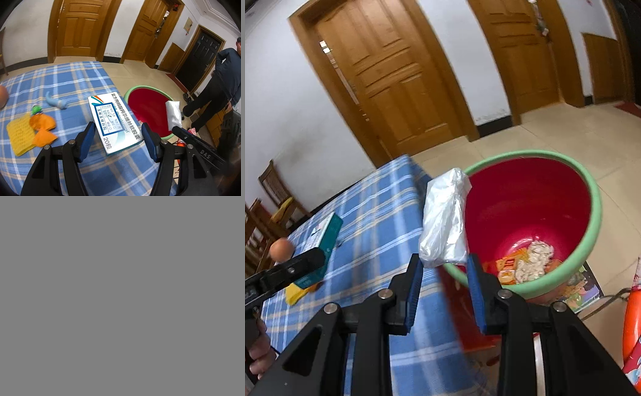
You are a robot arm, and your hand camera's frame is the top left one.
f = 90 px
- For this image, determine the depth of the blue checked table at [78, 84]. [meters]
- Maybe 0.256m.
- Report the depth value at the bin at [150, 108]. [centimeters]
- Around 47.0cm.
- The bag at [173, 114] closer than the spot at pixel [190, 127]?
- Yes.
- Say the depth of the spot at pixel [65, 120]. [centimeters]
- About 17.6cm from the camera.
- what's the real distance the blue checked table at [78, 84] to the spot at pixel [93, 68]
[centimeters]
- That's roughly 11.2cm.
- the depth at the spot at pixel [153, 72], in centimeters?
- Estimated at 204.9cm.
